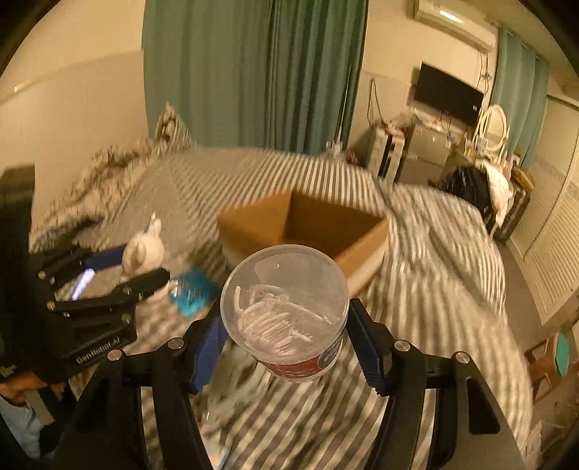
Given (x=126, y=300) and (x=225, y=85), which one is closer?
(x=126, y=300)

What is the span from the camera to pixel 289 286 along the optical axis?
0.369ft

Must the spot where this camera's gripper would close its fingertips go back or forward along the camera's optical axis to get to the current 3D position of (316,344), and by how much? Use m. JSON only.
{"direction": "back", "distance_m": 0.037}

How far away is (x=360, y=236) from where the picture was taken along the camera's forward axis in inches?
14.96

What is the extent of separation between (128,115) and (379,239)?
101.5 centimetres

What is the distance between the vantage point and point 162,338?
242 mm

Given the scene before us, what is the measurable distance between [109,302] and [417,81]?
2.515m

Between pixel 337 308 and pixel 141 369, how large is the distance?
0.294 ft

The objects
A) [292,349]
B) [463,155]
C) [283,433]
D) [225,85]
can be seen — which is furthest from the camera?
[463,155]

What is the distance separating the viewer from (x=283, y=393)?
209 millimetres

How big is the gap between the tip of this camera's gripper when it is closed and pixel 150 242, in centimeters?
12.5

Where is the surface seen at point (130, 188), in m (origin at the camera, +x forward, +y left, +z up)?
(0.532, 0.477, 0.161)

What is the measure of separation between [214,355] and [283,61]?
2.537 meters

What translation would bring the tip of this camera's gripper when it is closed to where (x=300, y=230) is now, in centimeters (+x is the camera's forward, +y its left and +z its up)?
(35.3, -2.2, 6.3)

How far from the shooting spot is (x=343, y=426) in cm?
15.6

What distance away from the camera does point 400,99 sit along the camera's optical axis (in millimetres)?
1658

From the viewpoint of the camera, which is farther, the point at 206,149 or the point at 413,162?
the point at 413,162

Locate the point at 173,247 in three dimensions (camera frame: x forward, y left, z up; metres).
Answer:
(0.406, 0.233, -0.011)

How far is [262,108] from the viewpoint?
6.737ft

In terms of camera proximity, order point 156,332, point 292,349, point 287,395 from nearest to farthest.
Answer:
point 292,349 → point 287,395 → point 156,332

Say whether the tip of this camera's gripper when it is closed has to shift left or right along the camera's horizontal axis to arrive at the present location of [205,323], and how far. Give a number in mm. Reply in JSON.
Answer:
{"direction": "left", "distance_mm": 39}

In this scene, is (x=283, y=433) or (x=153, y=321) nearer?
(x=283, y=433)

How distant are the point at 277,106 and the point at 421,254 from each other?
7.466ft

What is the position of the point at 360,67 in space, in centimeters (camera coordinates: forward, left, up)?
(160.6, -69.4, 171.8)

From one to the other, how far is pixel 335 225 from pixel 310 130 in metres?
2.127

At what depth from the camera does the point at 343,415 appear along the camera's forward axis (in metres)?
0.168

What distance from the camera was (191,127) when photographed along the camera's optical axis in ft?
3.750
